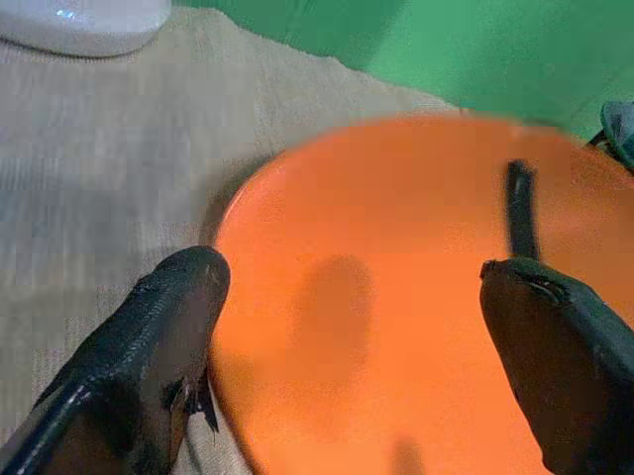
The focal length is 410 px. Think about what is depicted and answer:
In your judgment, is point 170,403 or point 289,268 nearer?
point 170,403

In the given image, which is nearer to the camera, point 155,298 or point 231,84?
point 155,298

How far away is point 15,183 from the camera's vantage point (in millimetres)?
123

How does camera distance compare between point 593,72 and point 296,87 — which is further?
point 593,72

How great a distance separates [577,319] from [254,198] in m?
0.11

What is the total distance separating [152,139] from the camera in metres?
0.16

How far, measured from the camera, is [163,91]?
0.18 m

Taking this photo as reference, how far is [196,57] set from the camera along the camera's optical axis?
21.6 centimetres

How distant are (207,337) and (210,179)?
8.9 cm

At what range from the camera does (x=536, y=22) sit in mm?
349

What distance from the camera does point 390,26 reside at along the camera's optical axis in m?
0.31

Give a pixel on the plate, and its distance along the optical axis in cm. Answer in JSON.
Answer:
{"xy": [375, 297], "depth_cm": 14.4}

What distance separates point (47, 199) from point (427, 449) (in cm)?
13.6

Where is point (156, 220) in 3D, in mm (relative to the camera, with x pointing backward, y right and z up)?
(-137, -56, 5)

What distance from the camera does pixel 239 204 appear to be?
0.468 ft

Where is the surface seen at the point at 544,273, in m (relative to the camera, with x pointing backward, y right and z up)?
(-0.082, 0.045, -0.008)

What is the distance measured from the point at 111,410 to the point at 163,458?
1.7 cm

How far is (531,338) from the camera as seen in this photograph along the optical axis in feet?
0.27
